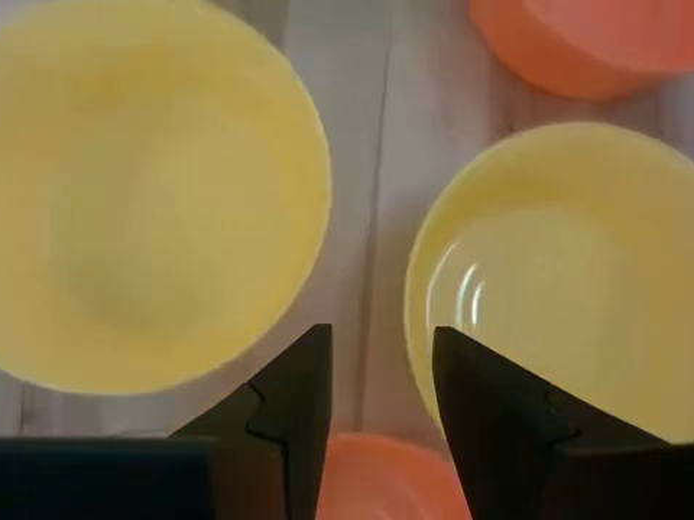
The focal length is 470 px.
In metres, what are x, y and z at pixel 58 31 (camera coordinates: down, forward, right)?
(-0.068, 0.138, -0.086)

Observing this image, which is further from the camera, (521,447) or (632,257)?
(632,257)

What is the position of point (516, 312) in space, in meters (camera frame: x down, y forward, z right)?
(0.021, 0.185, 0.066)

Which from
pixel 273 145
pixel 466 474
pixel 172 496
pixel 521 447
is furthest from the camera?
pixel 273 145

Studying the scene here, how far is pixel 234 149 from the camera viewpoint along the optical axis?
18.0 centimetres

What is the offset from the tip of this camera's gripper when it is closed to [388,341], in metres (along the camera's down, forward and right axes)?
(0.011, 0.069, 0.007)

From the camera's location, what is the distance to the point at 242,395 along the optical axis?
0.231 feet

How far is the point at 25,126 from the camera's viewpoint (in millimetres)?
154

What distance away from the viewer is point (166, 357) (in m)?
0.150

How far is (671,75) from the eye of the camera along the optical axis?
0.172 meters

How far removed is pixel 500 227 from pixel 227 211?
10.7 cm

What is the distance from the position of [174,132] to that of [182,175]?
0.69 inches

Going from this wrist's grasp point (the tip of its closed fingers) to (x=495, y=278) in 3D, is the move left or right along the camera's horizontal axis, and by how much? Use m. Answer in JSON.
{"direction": "right", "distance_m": 0.049}

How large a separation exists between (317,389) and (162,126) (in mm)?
142

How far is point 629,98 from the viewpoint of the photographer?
0.204 metres

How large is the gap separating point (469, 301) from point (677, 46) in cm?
13.7

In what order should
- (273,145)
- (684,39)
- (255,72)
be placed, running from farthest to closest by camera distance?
(684,39) → (273,145) → (255,72)

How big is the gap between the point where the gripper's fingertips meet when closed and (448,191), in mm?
68

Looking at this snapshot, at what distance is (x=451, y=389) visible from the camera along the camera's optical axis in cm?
9.2

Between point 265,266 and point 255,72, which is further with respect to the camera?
point 265,266

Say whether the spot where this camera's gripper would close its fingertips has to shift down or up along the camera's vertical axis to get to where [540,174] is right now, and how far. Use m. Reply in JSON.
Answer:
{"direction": "up", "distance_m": 0.050}

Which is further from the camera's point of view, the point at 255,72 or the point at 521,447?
the point at 255,72

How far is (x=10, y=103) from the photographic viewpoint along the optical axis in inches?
5.72

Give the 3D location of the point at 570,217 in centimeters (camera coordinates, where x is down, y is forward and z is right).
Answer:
(-1.6, 18.3, 8.6)

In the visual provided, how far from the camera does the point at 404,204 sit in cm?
18.6

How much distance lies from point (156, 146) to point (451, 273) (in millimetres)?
124

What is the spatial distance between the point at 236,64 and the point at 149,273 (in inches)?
3.19
